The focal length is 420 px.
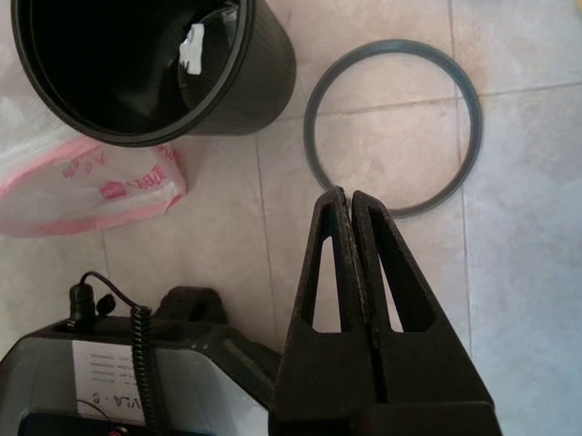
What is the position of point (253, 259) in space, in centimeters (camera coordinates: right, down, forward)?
(-6.1, 6.7, 68.4)

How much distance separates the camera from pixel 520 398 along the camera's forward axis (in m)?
0.596

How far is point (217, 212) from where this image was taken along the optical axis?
69.0 centimetres

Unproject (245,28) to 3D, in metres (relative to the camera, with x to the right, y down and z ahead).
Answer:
(-0.041, -0.169, 0.371)

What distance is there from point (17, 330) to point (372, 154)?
76.0cm

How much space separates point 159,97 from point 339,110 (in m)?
0.271

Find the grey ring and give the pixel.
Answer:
(391, 127)

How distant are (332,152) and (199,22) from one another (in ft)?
0.934

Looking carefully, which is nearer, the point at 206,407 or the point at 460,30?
the point at 206,407

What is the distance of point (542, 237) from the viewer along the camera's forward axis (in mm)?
562

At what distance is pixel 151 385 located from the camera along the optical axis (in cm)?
44.8

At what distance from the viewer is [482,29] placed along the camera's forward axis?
0.547 meters

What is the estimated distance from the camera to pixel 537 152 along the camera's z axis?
0.549m

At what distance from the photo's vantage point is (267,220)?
0.669 metres

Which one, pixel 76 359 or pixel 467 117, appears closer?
pixel 76 359

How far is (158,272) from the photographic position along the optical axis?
2.412 feet

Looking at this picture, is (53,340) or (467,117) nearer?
(53,340)

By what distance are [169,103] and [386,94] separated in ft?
1.081
